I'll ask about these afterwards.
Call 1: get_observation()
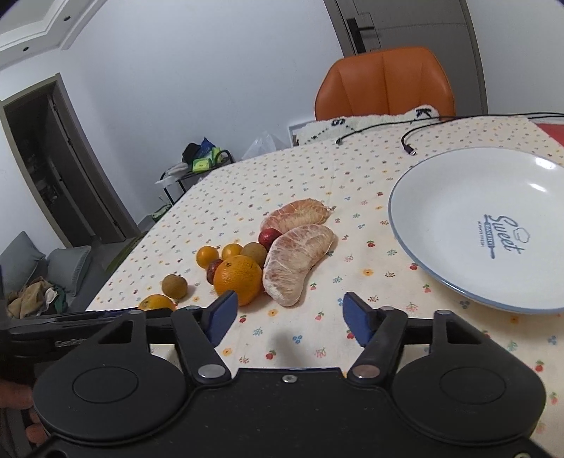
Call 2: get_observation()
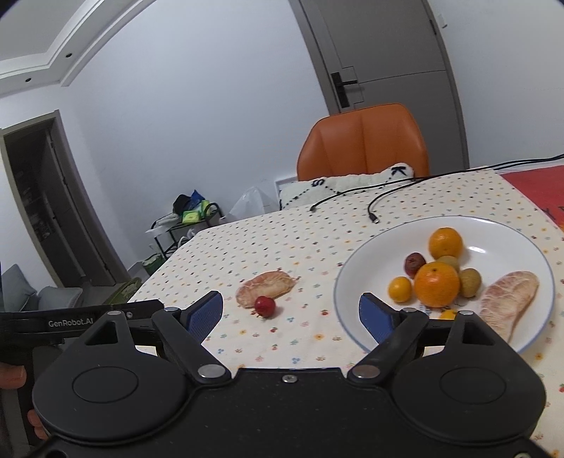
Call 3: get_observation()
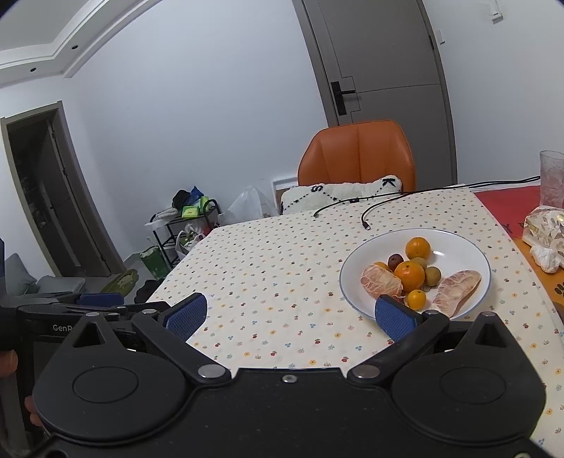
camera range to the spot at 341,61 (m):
1.449
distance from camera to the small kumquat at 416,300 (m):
0.286
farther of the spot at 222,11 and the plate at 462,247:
spot at 222,11
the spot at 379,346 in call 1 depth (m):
0.069
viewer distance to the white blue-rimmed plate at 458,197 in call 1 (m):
0.215
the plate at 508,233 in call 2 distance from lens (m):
0.206
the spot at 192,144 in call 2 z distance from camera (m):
1.850
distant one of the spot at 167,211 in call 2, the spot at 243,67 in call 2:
spot at 167,211 in call 2
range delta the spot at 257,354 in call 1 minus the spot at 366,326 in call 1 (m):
0.079
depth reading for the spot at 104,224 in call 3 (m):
2.323
